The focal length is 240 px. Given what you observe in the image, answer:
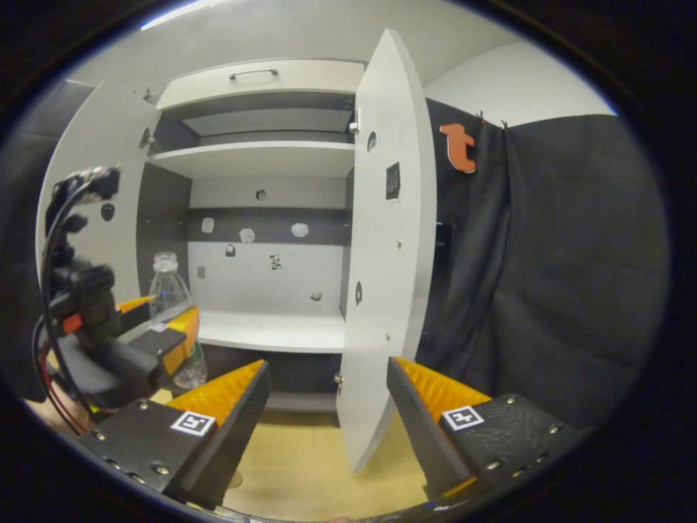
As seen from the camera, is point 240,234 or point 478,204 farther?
point 478,204

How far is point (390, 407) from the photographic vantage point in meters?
0.205

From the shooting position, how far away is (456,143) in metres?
0.742

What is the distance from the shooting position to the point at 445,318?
86.7 cm

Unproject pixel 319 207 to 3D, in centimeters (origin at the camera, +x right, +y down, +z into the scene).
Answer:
(-7.9, -17.4, 63.6)

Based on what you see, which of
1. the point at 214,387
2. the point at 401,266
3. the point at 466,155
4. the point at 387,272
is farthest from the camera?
the point at 466,155

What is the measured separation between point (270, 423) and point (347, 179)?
84.0cm

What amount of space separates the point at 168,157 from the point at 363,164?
421 millimetres

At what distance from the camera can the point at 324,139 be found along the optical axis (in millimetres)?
601

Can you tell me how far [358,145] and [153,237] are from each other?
1.654 feet

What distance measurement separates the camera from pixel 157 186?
38.4 centimetres

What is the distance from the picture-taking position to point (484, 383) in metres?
0.839

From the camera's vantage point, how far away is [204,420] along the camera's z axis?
0.188ft

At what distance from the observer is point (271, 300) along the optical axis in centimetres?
65.5

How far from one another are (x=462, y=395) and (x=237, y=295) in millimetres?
676

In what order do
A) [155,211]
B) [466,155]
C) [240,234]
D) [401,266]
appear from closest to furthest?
[401,266] < [155,211] < [240,234] < [466,155]

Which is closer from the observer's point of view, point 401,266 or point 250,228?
point 401,266

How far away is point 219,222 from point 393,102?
59.4cm

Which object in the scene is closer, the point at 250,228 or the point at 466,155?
the point at 250,228

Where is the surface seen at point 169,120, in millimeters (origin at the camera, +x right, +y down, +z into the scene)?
(-419, -403, 330)

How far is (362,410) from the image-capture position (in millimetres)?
277

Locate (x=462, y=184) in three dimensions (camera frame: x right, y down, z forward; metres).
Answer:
(0.451, -0.336, 0.781)

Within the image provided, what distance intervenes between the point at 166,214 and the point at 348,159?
18.90 inches
